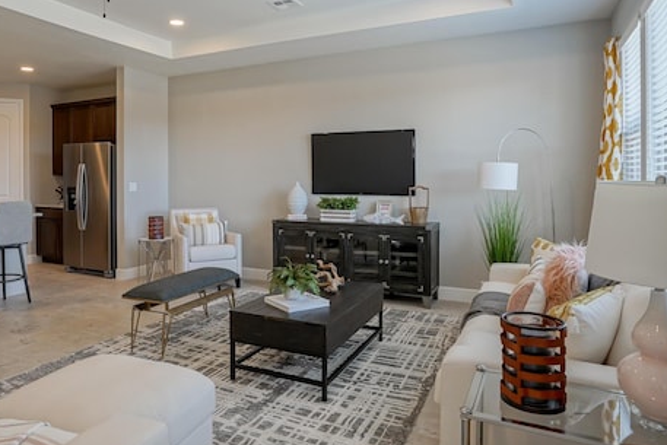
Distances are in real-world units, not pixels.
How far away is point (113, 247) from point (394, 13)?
14.3ft

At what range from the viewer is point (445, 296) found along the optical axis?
513 cm

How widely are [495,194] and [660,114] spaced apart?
2.01m

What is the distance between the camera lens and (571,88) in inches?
179

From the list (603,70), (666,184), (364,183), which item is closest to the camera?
(666,184)

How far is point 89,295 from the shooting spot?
497 centimetres

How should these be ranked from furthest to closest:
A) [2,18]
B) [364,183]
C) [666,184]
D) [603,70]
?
1. [364,183]
2. [603,70]
3. [2,18]
4. [666,184]

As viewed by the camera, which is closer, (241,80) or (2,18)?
(2,18)

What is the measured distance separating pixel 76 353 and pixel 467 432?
289 cm

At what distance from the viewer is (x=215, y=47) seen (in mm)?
5089

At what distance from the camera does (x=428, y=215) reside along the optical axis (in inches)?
200

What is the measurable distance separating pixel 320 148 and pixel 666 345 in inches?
170

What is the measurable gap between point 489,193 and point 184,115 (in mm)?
4015

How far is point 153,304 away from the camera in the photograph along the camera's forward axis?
3310mm

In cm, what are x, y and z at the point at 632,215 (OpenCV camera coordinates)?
(79, -2, 135)

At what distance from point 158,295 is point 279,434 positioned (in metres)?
1.38

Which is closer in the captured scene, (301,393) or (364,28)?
(301,393)

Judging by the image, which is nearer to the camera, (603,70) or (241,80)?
(603,70)

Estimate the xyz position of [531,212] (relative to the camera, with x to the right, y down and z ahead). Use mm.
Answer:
(1888, -113, 4770)

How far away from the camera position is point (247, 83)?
581 centimetres

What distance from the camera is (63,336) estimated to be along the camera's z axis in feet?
12.0

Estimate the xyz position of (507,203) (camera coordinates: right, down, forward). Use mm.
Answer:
(1681, -200, 4824)

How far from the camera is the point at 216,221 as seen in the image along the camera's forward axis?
560 cm
